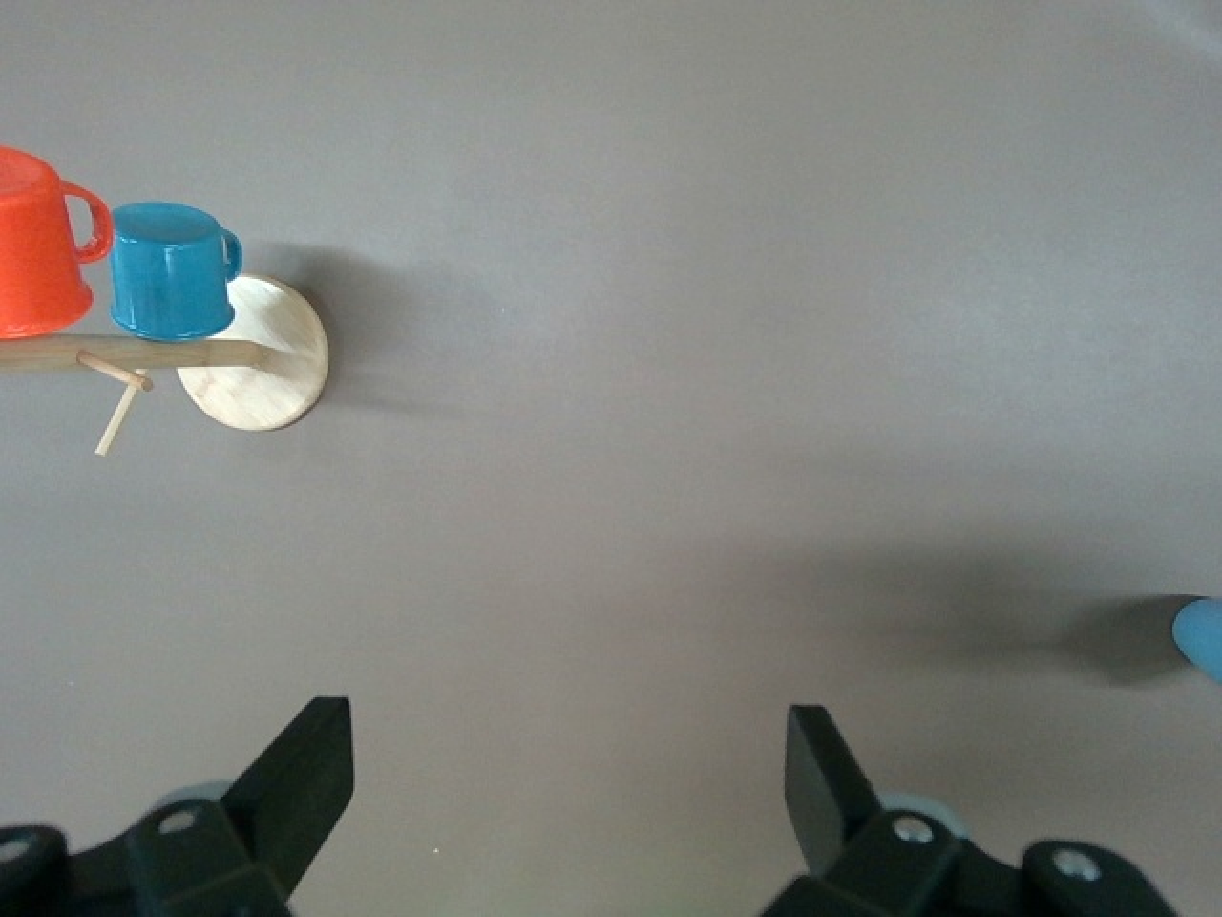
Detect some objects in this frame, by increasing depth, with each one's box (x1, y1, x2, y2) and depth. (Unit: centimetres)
red mug: [0, 147, 113, 338], 36.0 cm
blue mug: [111, 203, 242, 342], 46.6 cm
wooden mug rack: [0, 275, 328, 455], 62.0 cm

